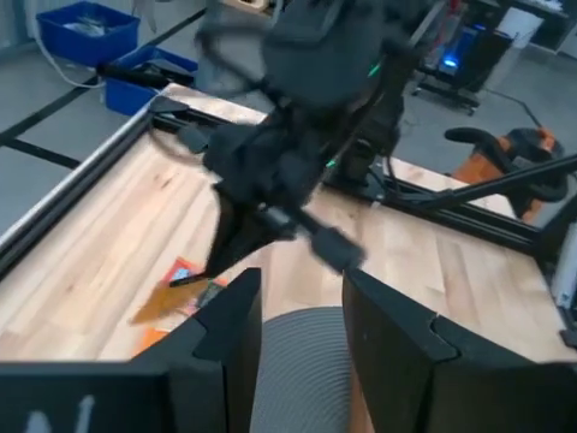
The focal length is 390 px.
From the camera's viewpoint, the farther of point (564, 321) and point (214, 349) is point (564, 321).
Point (473, 51) sits three hundred sixty-eight centimetres from the camera.
The picture puts point (476, 29) at a depth of three hundred fifty-nine centimetres.
The z-distance from the camera to point (536, 95) is four hundred sixty-four centimetres.
From where the picture was taken, point (458, 54) is about three hundred eighty-one centimetres away.
Point (402, 102) lies at roughly sixty-one centimetres from the camera.
The Euclidean distance from point (536, 95) to point (214, 349) measures five hundred fifty-nine centimetres.
